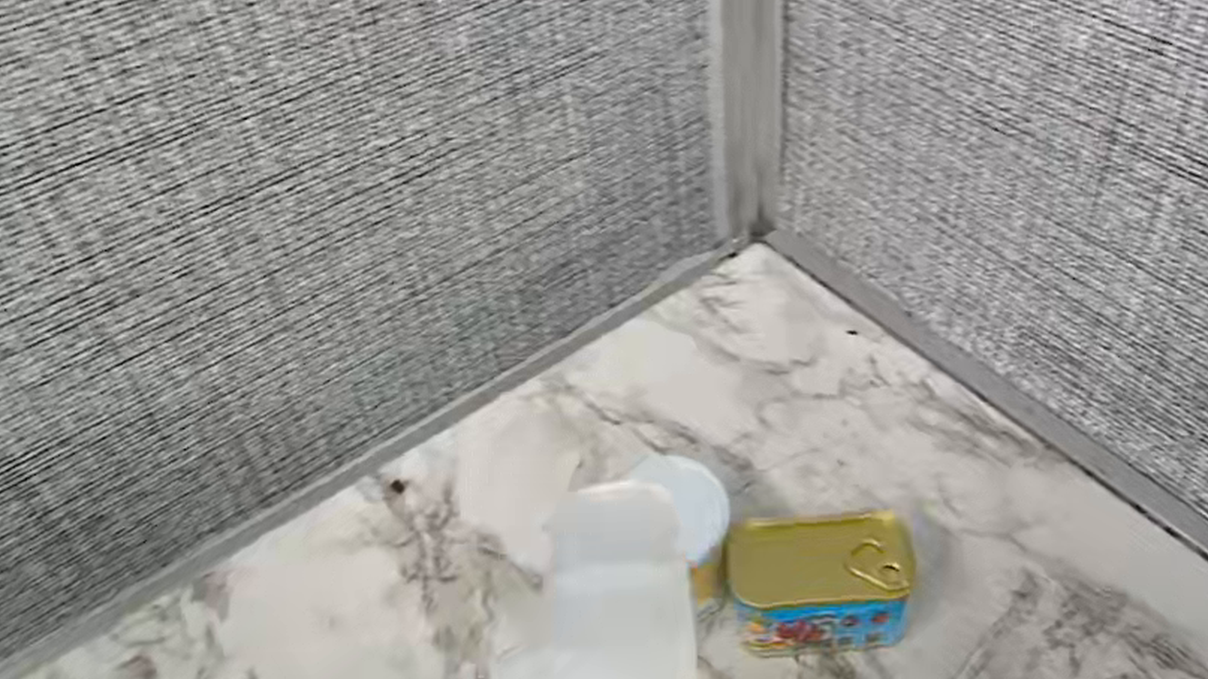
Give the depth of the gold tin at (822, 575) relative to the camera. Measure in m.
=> Seen from the camera, the gold tin at (822, 575) lies at a depth of 0.542 meters.
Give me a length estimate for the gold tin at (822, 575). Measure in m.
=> In real life, the gold tin at (822, 575) is about 0.100 meters long.
